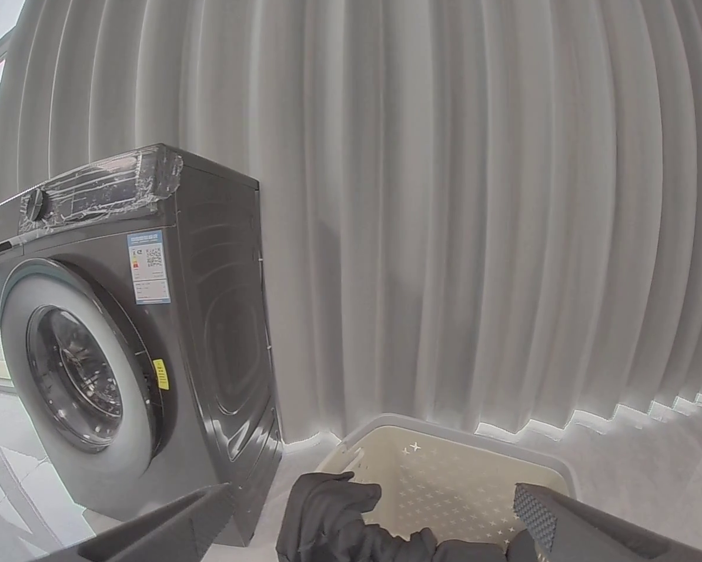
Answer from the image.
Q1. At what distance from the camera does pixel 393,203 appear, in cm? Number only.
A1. 86.3

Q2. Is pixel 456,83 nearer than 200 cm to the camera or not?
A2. Yes

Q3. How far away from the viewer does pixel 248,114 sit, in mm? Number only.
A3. 832

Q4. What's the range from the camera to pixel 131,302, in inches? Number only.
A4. 17.3

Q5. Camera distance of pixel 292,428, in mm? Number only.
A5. 916

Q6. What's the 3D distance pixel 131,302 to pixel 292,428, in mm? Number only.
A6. 677

